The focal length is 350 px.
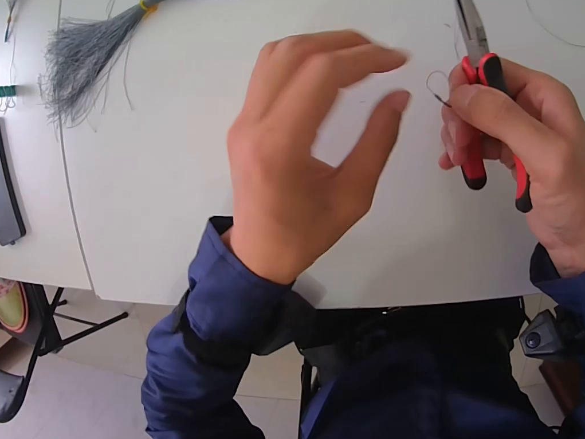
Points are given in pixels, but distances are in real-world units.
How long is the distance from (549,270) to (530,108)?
0.11 metres

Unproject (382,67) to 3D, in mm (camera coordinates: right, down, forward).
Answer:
(39, -68, 142)

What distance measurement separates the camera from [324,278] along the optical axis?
28.5 cm

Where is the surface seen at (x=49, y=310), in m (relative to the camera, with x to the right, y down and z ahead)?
(-0.816, 0.299, 0.937)

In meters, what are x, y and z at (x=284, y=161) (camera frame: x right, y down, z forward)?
(-0.003, -0.023, 0.139)

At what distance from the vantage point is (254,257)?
0.19 meters

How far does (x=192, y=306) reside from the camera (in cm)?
22.2

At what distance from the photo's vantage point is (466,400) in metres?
0.24

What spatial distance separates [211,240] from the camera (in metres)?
0.22

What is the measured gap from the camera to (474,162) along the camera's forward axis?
19.4cm

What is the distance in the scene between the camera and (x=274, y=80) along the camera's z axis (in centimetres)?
14.3

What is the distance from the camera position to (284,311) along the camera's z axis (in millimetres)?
263

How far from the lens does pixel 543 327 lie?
188 millimetres
